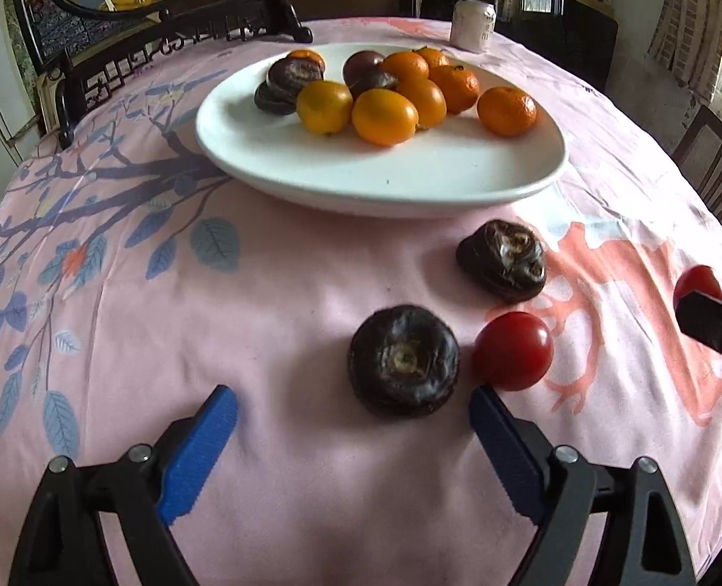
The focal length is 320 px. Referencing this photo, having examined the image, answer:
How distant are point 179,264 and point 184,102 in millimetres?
230

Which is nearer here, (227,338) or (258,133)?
(227,338)

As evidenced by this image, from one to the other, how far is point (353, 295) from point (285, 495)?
0.087 meters

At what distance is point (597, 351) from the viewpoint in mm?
127

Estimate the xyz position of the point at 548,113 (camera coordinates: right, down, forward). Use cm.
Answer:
(14.5, -13.8, 19.0)

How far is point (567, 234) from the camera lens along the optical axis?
166 millimetres

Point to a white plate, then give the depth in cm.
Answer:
(379, 176), 17.4 cm

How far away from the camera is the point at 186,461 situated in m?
0.071

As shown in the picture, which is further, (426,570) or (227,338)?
(227,338)

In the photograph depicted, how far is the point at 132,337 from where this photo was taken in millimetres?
125

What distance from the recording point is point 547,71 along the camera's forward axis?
1.122 ft

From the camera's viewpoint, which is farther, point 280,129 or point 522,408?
point 280,129

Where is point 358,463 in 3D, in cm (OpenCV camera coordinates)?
(0.0, 6.0, 10.4)

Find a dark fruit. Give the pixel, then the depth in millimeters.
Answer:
[404, 360], 106 millimeters

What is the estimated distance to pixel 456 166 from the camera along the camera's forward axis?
7.24 inches

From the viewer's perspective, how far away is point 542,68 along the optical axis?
350 mm

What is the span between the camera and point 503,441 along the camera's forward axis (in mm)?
85

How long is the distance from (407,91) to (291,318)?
0.163 m

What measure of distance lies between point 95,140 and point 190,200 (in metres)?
0.243

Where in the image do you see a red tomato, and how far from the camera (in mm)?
[513, 350], 103 mm
